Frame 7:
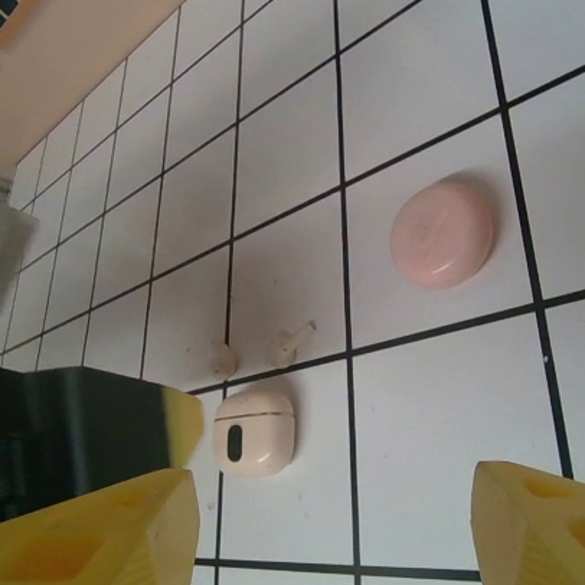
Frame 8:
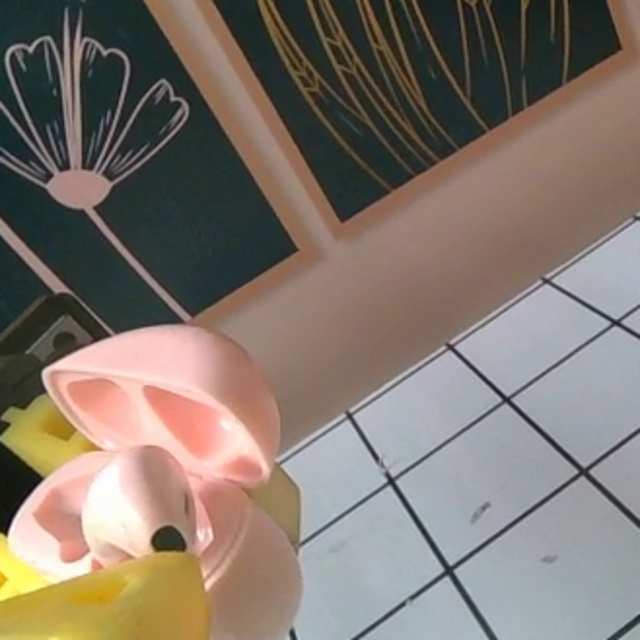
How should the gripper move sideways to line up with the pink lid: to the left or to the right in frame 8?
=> left
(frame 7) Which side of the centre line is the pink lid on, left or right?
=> right
